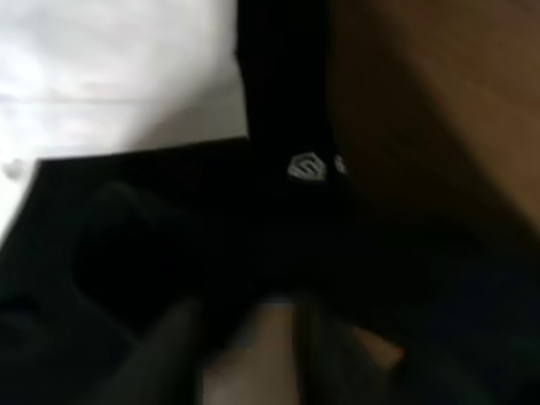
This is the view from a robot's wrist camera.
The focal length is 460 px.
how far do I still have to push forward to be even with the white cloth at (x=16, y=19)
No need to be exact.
0.15m forward.
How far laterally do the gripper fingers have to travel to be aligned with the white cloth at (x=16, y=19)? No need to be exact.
0.11m to the left, roughly.
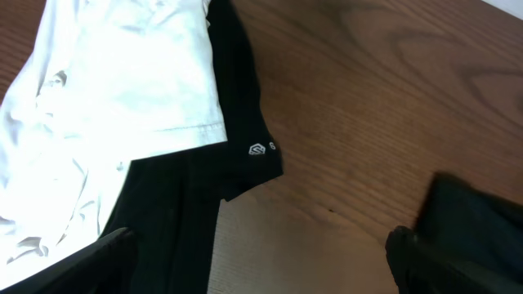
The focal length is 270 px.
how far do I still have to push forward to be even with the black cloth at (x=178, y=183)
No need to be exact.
0.17m forward.
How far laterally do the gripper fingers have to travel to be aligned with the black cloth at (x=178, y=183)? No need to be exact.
0.09m to the left, roughly.
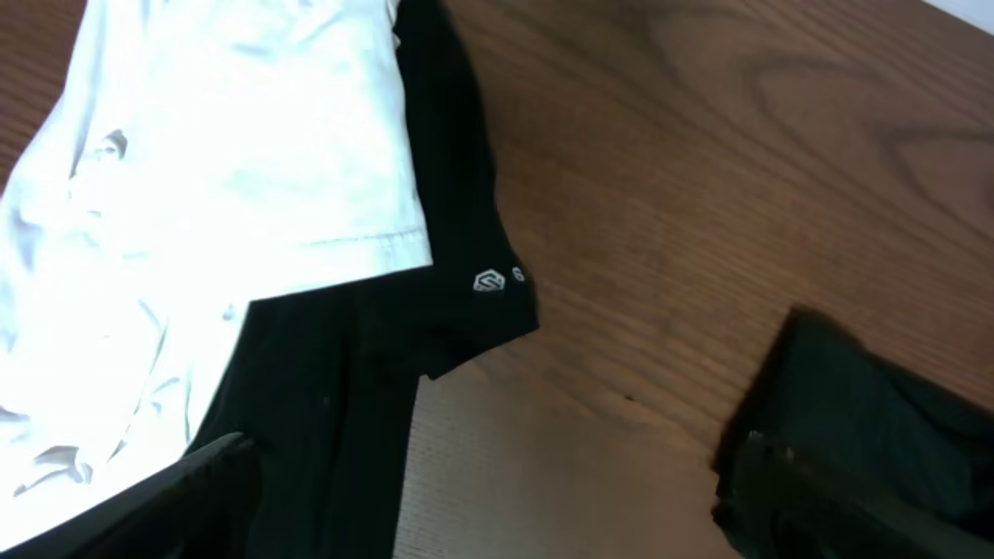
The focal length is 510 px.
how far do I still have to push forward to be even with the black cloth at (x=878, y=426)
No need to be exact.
0.20m forward.
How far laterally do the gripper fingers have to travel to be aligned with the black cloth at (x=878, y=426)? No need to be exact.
0.26m to the right, roughly.
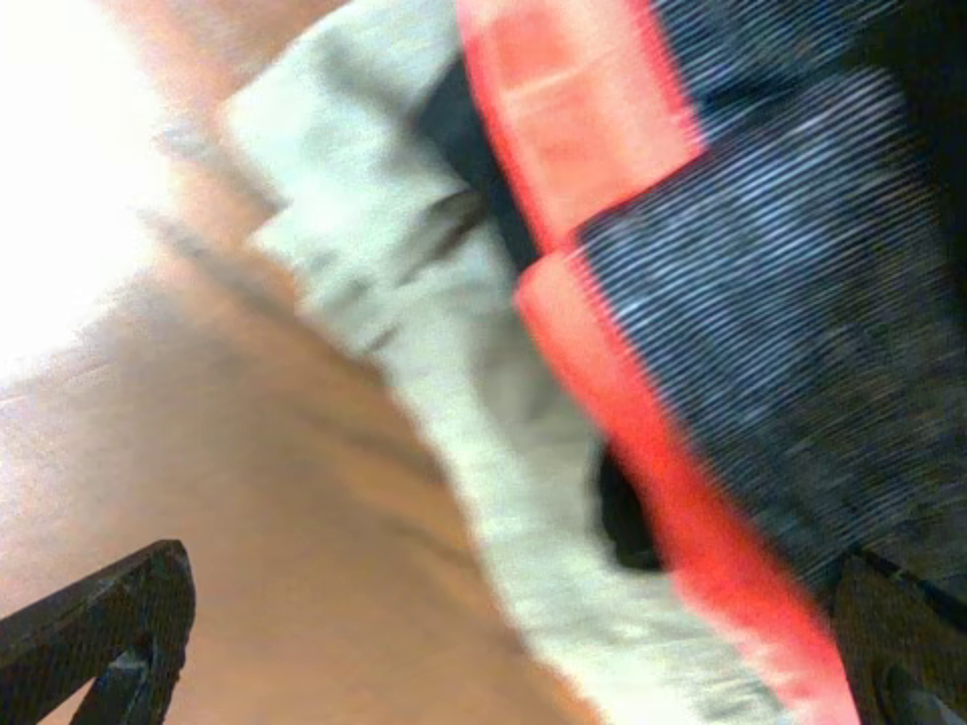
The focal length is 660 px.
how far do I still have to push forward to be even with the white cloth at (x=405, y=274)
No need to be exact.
0.07m forward.
